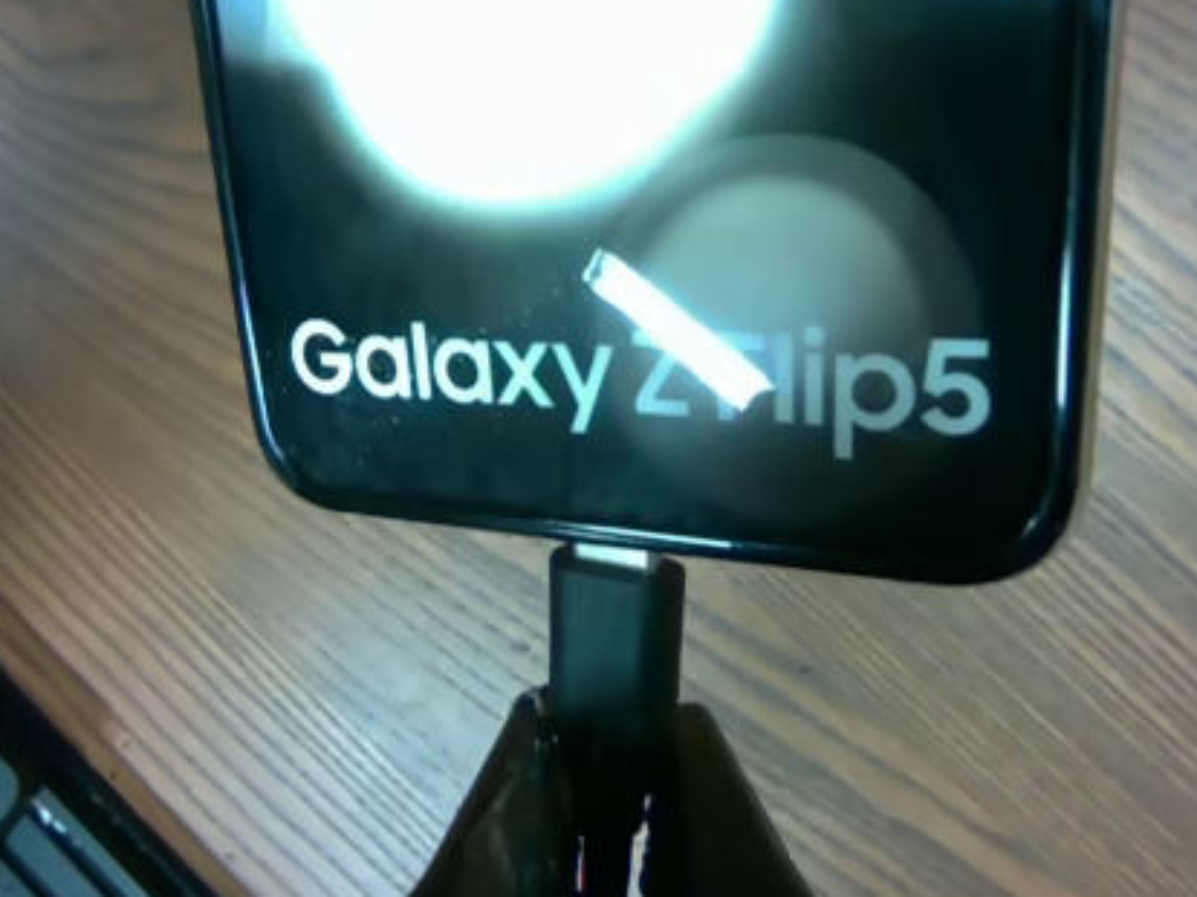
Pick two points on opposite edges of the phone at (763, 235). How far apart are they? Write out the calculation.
True span ≈ 7.0 cm
Endpoints: (226, 235), (1105, 235)
Span in the image = 1105 - 226 = 879 px
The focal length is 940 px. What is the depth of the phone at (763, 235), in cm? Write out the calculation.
Depth = focal length * true span / span in the image = 940 * 7.0 / 879 = 7.5 cm
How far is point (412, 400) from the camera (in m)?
0.08
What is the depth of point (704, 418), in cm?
7.3
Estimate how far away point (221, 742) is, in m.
0.32
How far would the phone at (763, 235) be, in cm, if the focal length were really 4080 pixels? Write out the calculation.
Depth = focal length * true span / span in the image = 4080 * 7.0 / 879 = 32.5 cm
